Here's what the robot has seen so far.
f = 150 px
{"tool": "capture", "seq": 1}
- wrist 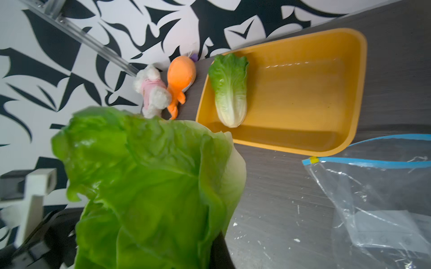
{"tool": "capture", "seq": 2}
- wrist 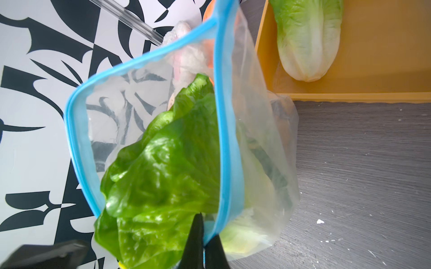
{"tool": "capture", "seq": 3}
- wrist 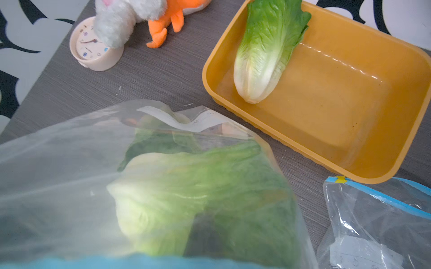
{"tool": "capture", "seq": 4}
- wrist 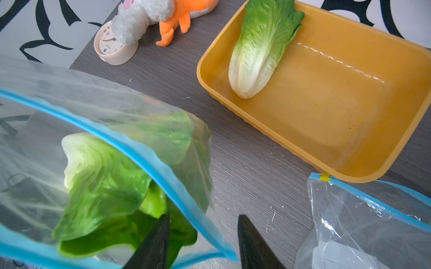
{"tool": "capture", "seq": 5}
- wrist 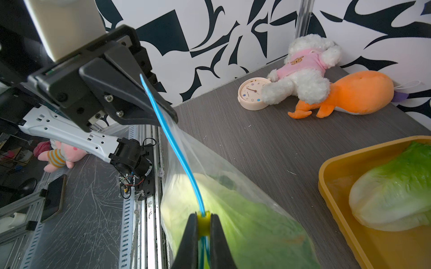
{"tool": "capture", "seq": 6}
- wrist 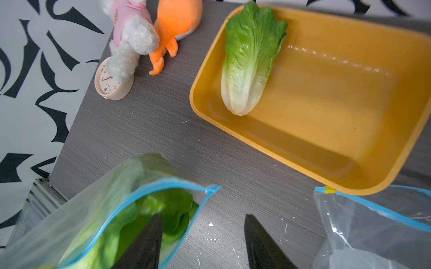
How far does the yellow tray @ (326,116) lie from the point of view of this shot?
Close to 29 centimetres.
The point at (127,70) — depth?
Roughly 40 centimetres.
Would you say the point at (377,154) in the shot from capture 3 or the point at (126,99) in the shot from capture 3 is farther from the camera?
The point at (126,99) in the shot from capture 3 lies farther out.
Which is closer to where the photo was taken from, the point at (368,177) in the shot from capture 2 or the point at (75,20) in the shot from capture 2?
The point at (368,177) in the shot from capture 2, by the look of it.
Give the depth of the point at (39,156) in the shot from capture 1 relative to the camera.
It's about 55 centimetres away.
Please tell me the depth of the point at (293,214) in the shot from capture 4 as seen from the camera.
28 centimetres, roughly.
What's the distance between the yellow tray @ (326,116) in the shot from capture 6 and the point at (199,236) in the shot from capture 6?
They're about 36 centimetres apart.
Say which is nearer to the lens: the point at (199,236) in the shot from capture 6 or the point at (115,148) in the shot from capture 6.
Pretty sure it's the point at (199,236) in the shot from capture 6.
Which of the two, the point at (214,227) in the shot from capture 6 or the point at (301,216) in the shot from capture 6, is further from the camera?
I think the point at (214,227) in the shot from capture 6.
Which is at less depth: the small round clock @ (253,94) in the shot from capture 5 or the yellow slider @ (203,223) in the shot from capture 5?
The yellow slider is in front.
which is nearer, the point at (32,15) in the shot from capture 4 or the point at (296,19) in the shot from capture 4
Going with the point at (296,19) in the shot from capture 4.
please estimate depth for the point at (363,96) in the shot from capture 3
30 centimetres.
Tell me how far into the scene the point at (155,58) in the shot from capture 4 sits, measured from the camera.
It's about 43 centimetres away.
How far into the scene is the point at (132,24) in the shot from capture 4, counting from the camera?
About 37 centimetres.
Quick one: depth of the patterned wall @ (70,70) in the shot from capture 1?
Approximately 61 centimetres.
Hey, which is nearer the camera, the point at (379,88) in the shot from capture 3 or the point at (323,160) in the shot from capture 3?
The point at (323,160) in the shot from capture 3.
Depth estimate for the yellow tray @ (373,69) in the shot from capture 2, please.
Somewhere near 24 centimetres.
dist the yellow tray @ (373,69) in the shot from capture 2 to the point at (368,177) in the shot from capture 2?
I'd say 16 centimetres.
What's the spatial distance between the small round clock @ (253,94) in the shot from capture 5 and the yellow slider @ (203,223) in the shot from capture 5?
roughly 52 centimetres
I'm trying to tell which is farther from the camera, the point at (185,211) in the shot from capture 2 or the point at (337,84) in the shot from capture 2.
The point at (337,84) in the shot from capture 2, it's more distant.
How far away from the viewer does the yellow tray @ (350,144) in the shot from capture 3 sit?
29 centimetres or so.
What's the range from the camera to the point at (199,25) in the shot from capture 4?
Estimated at 42 centimetres.
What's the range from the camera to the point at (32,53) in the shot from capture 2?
44 centimetres, roughly.
